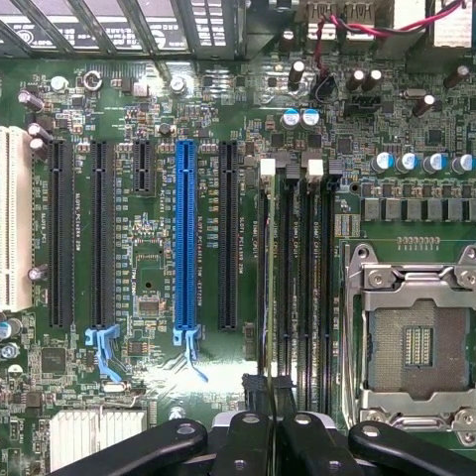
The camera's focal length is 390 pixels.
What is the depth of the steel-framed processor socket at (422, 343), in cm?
19.4
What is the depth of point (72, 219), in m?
0.192
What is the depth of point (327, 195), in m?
0.192
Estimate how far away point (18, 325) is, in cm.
19.2
